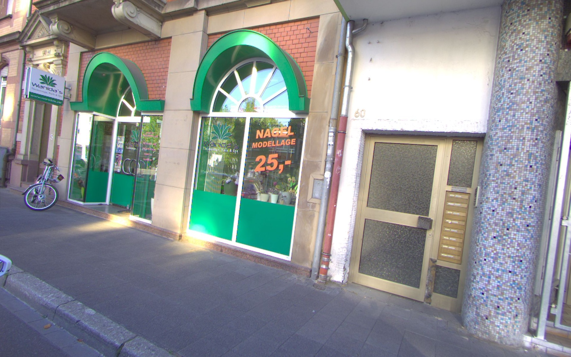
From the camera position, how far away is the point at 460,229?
12.7 ft

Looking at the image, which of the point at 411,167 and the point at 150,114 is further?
the point at 150,114

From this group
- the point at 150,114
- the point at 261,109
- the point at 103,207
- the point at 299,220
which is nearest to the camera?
the point at 299,220

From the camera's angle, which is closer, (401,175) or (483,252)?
(483,252)

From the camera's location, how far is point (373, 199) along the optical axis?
4.36 metres

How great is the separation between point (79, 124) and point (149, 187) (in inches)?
125

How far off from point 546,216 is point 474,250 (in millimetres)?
795

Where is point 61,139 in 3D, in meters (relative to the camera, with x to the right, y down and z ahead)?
(-6.01, -1.22, 7.82)

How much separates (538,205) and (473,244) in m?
0.90

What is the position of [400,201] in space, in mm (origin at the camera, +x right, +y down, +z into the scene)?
(1615, 208, 4182)

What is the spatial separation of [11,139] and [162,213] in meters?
7.74

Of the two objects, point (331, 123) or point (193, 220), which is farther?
point (193, 220)

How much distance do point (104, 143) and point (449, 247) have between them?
9831 mm

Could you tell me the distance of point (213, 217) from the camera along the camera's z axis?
543cm

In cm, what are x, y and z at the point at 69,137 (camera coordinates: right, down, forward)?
(-565, -123, 764)

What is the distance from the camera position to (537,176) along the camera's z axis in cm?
298

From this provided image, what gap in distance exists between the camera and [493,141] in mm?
3214

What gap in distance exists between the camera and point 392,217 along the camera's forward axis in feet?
13.9

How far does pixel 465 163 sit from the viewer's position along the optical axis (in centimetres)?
381

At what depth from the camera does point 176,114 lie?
5766 millimetres

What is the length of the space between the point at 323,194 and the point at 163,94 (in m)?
4.04

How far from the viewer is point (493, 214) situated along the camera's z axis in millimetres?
3166

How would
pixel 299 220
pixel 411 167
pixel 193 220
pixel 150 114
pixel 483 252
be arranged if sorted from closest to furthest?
1. pixel 483 252
2. pixel 411 167
3. pixel 299 220
4. pixel 193 220
5. pixel 150 114
